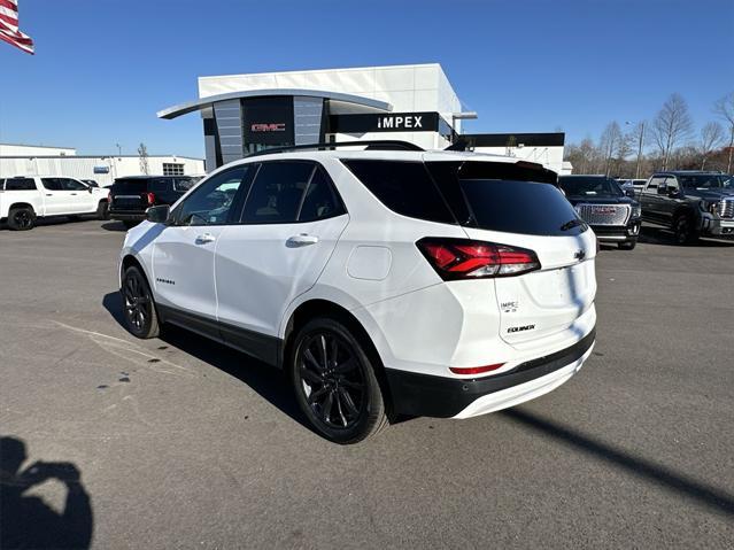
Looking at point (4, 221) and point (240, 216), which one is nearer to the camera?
point (240, 216)

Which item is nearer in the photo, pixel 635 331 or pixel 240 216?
pixel 240 216

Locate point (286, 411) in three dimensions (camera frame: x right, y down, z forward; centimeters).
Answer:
(-59, 100, 348)

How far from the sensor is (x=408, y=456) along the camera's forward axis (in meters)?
2.91

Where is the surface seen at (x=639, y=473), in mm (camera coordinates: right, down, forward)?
(1559, 1137, 2717)

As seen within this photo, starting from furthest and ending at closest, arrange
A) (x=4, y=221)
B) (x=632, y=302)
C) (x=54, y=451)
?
(x=4, y=221), (x=632, y=302), (x=54, y=451)

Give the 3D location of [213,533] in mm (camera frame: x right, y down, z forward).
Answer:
(-746, 1252, 2302)

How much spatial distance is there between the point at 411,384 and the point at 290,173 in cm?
175

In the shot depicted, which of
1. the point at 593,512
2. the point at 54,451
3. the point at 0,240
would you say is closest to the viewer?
the point at 593,512

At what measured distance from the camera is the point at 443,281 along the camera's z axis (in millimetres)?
2437

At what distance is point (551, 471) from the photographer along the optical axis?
275cm

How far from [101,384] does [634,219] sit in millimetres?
11241

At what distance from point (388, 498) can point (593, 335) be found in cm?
180

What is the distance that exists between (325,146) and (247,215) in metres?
0.80

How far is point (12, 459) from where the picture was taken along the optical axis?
2880 millimetres

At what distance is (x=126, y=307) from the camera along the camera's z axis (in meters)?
5.23

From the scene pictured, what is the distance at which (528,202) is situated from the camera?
288 cm

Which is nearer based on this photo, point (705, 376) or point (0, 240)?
point (705, 376)

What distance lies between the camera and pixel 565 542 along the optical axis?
7.26ft

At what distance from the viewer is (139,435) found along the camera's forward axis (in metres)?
3.16

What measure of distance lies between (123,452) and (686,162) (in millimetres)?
89611

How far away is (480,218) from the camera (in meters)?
2.54

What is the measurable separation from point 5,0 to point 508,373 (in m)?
14.4
